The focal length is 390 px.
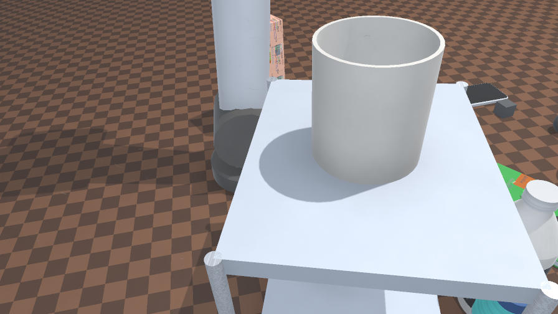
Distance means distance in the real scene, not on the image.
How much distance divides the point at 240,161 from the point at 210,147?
0.516 feet

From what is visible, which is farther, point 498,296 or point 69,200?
point 69,200

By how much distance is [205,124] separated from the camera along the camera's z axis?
79.8 cm

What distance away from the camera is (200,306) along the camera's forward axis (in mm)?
485

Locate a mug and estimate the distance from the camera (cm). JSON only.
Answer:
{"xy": [372, 99], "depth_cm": 25.5}

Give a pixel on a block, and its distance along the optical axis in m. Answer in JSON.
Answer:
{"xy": [504, 108], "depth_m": 0.752}

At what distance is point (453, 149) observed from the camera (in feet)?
1.08

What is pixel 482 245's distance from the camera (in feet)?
0.83

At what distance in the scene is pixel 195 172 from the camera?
68.2 cm

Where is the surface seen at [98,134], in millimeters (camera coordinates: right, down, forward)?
(-362, -44, 787)

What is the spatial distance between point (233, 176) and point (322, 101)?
1.178 feet

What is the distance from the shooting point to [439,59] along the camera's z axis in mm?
255

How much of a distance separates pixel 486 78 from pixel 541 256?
2.059ft

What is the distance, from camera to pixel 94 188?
0.66 metres

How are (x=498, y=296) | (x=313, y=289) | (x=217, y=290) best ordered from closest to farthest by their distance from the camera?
(x=498, y=296), (x=217, y=290), (x=313, y=289)

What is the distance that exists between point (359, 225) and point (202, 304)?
0.972 ft

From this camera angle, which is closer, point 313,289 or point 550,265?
point 550,265

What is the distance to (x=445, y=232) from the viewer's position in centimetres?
26.2

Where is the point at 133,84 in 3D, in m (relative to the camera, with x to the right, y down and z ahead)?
(-0.350, -0.175, 0.948)
